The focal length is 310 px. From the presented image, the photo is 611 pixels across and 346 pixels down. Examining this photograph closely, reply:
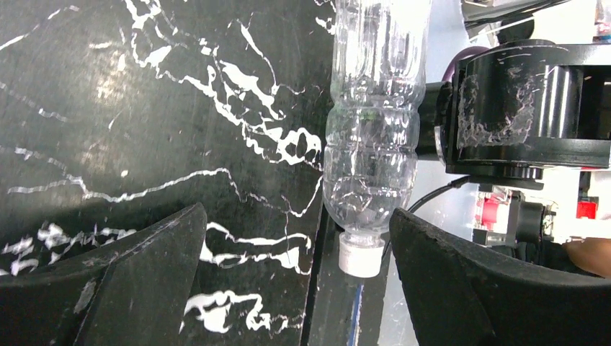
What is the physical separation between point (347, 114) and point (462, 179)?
0.317 ft

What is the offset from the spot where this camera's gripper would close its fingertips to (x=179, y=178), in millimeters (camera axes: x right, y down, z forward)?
(-56, -18, -1)

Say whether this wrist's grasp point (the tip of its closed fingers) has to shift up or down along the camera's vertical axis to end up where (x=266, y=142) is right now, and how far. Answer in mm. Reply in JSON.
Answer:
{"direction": "up", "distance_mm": 39}

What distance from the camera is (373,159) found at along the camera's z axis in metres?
0.186

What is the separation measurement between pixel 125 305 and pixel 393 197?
5.97 inches

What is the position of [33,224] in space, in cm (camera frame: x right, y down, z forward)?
(-9.4, 1.7, 10.9)

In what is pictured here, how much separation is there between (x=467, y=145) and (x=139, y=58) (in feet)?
0.621

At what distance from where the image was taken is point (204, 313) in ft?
0.538

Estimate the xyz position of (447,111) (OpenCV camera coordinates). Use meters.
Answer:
(0.106, -0.046, 0.222)

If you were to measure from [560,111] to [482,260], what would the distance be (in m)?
0.139

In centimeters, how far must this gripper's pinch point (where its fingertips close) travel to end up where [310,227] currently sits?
8.0

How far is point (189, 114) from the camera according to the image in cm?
15.0

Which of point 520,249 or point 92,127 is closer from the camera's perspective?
point 92,127

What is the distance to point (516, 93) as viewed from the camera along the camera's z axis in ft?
0.576

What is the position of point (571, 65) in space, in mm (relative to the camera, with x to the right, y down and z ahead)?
(149, -61, 169)

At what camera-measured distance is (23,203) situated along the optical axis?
106 millimetres

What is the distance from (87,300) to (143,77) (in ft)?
0.320

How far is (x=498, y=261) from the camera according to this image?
0.085m

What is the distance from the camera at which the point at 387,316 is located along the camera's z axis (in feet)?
1.111

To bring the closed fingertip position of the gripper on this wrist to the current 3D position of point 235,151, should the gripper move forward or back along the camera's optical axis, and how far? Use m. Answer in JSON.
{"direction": "forward", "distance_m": 0.023}

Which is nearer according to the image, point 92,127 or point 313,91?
point 92,127

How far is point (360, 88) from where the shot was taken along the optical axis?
0.185 metres

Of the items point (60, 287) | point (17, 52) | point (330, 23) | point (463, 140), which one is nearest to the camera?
point (60, 287)

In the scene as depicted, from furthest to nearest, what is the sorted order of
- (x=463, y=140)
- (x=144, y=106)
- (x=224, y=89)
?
(x=463, y=140) → (x=224, y=89) → (x=144, y=106)

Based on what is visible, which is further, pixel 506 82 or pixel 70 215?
pixel 506 82

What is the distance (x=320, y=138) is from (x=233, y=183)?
0.082 metres

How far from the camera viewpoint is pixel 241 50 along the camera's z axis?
0.560ft
